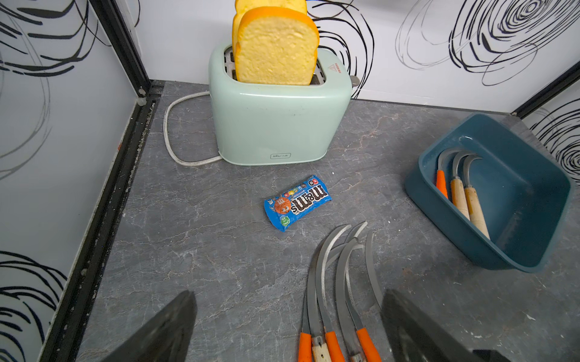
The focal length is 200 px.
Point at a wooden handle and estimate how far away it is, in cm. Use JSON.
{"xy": [476, 214], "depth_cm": 41.6}
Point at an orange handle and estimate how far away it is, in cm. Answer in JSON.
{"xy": [367, 348], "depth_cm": 28.3}
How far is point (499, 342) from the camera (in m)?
0.328
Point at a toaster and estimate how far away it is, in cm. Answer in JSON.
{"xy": [276, 123], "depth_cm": 31.2}
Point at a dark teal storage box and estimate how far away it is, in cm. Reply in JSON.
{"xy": [524, 189], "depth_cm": 50.2}
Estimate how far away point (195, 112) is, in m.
0.447
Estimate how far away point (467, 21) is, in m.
0.482
